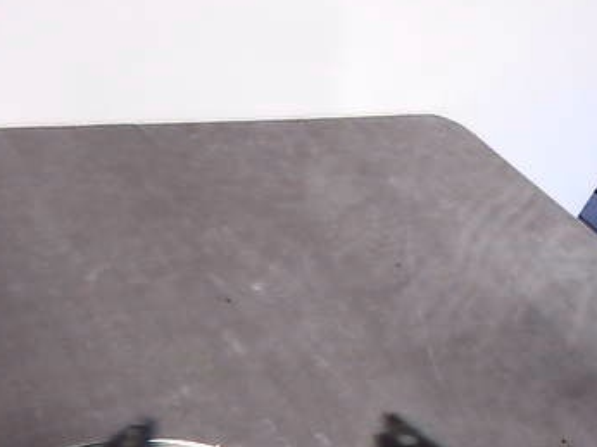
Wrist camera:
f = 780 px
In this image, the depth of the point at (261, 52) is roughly 93.4 centimeters.
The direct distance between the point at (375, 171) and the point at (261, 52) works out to 21.2 centimeters.
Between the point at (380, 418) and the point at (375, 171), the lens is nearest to the point at (380, 418).
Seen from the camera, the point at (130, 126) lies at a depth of 89.0 centimeters.
